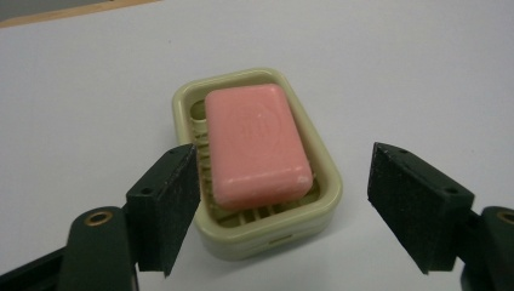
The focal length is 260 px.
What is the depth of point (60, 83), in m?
0.242
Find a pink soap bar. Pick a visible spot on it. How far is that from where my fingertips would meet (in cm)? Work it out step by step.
Where the fingertips would meet: at (280, 160), depth ≈ 11.2 cm
Pink soap bar: at (261, 172), depth ≈ 13.8 cm
Forward = object depth − fingertip depth = 13.8 − 11.2 = 2.6 cm
Right of the fingertips ≈ -0.8 cm
Down from the fingertips ≈ 0.8 cm
Total distance = √(forward² + right² + down²) = √(2.6² + (-0.8)² + 0.8²) = 2.8 cm
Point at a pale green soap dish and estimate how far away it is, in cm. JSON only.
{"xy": [240, 233], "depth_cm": 13.3}
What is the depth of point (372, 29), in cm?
28.6
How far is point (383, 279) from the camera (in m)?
0.147
